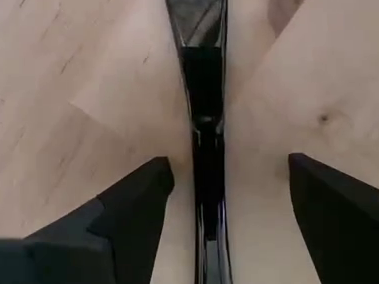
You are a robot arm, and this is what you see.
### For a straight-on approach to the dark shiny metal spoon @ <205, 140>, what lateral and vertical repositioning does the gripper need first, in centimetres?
Left 0.8 cm, up 1.0 cm

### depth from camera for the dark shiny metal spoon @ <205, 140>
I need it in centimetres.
10.7 cm

